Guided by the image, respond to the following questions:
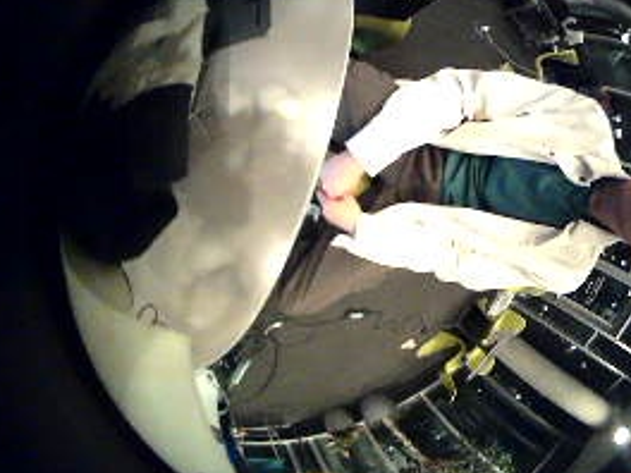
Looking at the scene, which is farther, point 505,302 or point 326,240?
point 505,302

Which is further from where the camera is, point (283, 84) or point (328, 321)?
point (328, 321)

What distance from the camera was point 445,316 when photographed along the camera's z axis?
1.708m

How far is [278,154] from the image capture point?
0.529 feet

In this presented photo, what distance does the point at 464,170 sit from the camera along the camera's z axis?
0.279 m

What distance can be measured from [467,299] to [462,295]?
0.230 meters

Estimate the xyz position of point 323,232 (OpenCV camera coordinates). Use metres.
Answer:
(0.020, -0.009, 0.469)

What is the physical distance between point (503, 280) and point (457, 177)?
0.899 feet

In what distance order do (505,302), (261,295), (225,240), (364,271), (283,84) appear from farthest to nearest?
1. (505,302)
2. (364,271)
3. (261,295)
4. (225,240)
5. (283,84)

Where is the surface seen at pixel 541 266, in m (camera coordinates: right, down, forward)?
(0.405, 0.075, 0.155)

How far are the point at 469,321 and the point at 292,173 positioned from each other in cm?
314.7

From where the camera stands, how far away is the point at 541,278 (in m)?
0.161

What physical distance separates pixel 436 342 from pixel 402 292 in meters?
1.299

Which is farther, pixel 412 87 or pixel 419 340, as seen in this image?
pixel 419 340

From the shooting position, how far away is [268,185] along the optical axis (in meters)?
0.172

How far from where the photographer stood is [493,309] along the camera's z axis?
6.235ft

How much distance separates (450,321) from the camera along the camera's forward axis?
1.794 meters

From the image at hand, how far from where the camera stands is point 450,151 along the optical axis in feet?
0.952

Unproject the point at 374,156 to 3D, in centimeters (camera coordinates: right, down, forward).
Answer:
(10.3, -15.3, 30.7)

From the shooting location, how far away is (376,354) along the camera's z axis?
1.655m

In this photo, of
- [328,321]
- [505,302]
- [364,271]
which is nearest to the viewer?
[364,271]

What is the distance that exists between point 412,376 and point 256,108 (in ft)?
11.695

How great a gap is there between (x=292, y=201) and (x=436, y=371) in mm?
4021
